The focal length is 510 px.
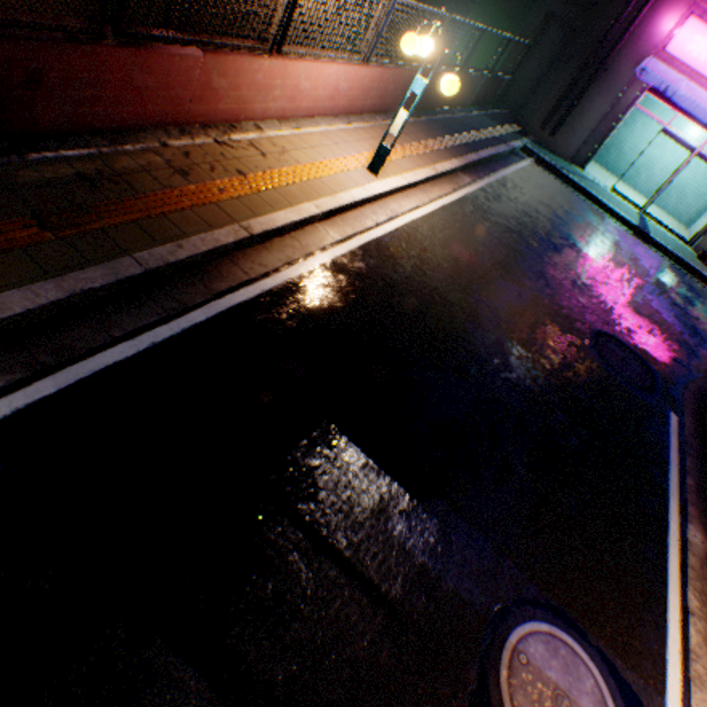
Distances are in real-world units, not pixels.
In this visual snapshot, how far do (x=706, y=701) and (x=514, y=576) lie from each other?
6.32ft

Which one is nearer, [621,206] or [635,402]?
[635,402]

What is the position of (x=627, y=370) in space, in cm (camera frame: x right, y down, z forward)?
(445, 25, 810)

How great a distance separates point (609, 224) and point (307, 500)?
1353 cm

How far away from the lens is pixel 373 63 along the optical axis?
29.0 ft

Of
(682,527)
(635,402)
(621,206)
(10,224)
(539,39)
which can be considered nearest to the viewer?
(10,224)

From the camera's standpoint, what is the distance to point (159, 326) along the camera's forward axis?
180 inches

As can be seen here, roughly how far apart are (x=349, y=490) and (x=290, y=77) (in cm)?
615

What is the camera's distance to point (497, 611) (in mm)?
4182

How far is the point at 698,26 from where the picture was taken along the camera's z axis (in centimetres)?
1304

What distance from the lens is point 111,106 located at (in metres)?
5.50

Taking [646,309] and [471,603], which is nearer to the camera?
[471,603]

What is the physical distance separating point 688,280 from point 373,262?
11524mm

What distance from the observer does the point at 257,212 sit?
19.8ft

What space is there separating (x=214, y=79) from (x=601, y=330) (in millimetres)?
7240

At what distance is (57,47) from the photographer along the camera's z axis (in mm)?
4605

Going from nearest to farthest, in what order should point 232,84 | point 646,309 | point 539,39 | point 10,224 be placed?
1. point 10,224
2. point 232,84
3. point 646,309
4. point 539,39

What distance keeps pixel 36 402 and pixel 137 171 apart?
116 inches

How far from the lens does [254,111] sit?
736 centimetres

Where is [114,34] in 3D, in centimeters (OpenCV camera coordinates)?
(-232, -313, 490)

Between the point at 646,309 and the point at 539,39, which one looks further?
the point at 539,39

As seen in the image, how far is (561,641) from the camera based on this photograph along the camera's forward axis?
14.0 feet

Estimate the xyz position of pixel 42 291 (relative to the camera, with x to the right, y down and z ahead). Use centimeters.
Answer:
(-233, -49, 403)
